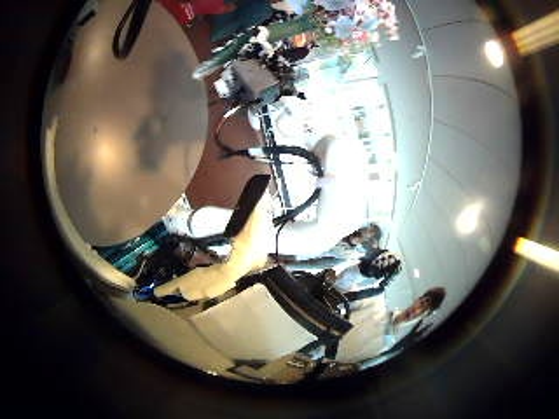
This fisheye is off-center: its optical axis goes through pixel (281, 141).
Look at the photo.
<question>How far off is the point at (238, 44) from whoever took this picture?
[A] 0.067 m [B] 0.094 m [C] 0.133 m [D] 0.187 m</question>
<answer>[D]</answer>
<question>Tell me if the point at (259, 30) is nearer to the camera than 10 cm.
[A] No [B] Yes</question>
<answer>[A]</answer>
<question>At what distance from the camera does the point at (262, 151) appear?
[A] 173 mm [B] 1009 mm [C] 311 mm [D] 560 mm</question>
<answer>[C]</answer>
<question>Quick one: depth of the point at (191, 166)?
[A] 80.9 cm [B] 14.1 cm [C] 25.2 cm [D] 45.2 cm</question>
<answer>[D]</answer>
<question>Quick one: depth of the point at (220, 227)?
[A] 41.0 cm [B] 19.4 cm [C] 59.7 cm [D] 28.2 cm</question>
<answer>[D]</answer>
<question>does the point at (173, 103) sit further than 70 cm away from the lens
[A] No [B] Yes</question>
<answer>[A]</answer>
